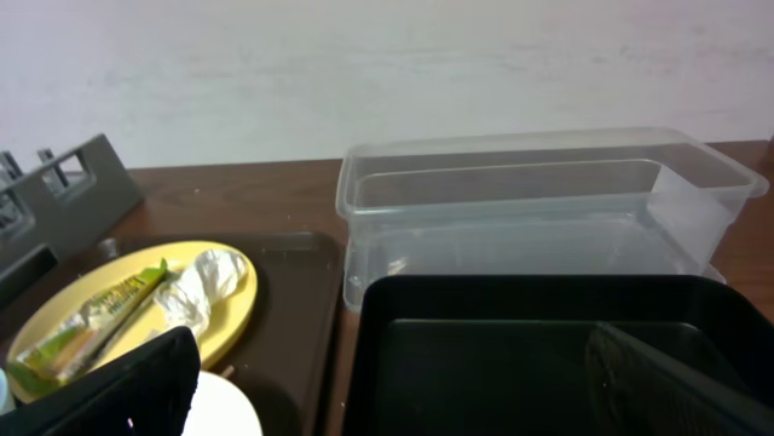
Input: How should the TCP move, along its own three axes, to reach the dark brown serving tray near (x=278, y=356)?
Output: 81mm left; 152mm down; 157mm forward
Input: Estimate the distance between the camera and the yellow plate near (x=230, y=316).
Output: 335mm
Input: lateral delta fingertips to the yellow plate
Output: 132mm left
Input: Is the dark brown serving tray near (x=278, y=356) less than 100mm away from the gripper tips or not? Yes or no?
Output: no
